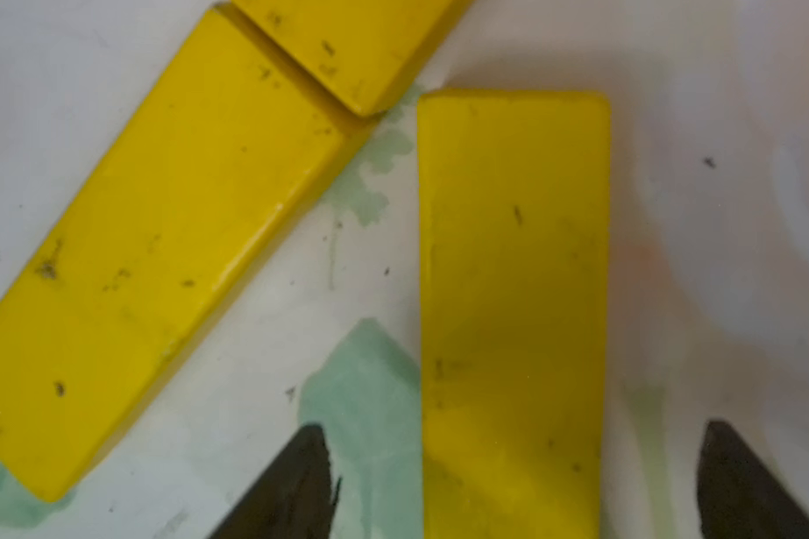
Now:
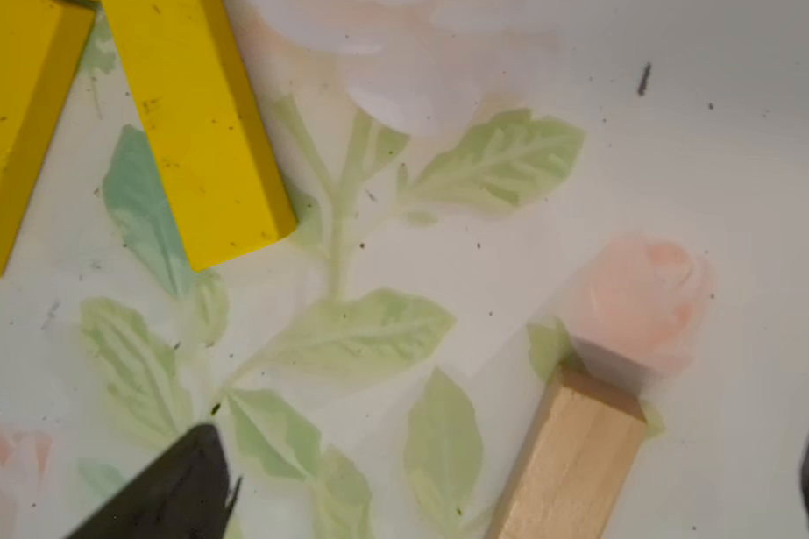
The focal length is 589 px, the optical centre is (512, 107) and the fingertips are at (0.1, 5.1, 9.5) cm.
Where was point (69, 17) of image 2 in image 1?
[346, 149]
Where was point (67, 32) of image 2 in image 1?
[334, 168]
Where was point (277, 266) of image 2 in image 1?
out of view
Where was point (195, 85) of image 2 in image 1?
[541, 373]
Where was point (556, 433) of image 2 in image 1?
out of view
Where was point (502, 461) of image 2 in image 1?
out of view
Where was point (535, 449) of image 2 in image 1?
out of view
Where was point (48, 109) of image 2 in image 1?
[256, 260]
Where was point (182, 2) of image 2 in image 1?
[570, 221]
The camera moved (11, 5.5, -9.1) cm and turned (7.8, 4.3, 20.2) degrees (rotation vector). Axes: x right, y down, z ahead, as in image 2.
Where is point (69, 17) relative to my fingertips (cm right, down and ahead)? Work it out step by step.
In image 1: (346, 149)
Lens distortion: small
Without the rotation = (346, 149) rotated by (-7.8, -4.3, -20.2) degrees = (334, 297)
Shift in y = 297 - 17 = 280 px
Pixels from centre = 297 - 107 = 190 px
Depth = (focal length × move down - pixels from centre × move ahead) / shift = (589 × 5.5 - 190 × (-9.1)) / 280 = (3239.5 - (-1729)) / 280 = 4968.5 / 280 = 17.7 cm
Right of the camera = (x - centre x) × depth / focal length = (69 - 512) × 17.7 / 589 = -13.3 cm
Down from the camera = (y - centre y) × depth / focal length = (17 - 107) × 17.7 / 589 = -2.7 cm
Offset = (right, down, depth) - fingertips = (-13.3, -2.7, 17.7) - (0.1, 5.1, 9.5) = (-13.4, -7.8, 8.2) cm
Between the fingers? no
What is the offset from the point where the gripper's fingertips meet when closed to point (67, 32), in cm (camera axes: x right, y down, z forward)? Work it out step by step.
In image 1: (334, 168)
Lens distortion: small
Without the rotation = (334, 168) rotated by (-7.8, -4.3, -20.2) degrees = (328, 321)
Shift in y = 321 - 32 = 289 px
Pixels from centre = 321 - 107 = 214 px
Depth = (focal length × move down - pixels from centre × move ahead) / shift = (589 × 5.5 - 214 × (-9.1)) / 289 = (3239.5 - (-1947.4)) / 289 = 5186.9 / 289 = 17.9 cm
Right of the camera = (x - centre x) × depth / focal length = (67 - 512) × 17.9 / 589 = -13.5 cm
Down from the camera = (y - centre y) × depth / focal length = (32 - 107) × 17.9 / 589 = -2.3 cm
Offset = (right, down, depth) - fingertips = (-13.5, -2.3, 17.9) - (0.1, 5.1, 9.5) = (-13.6, -7.4, 8.4) cm
Between the fingers? no
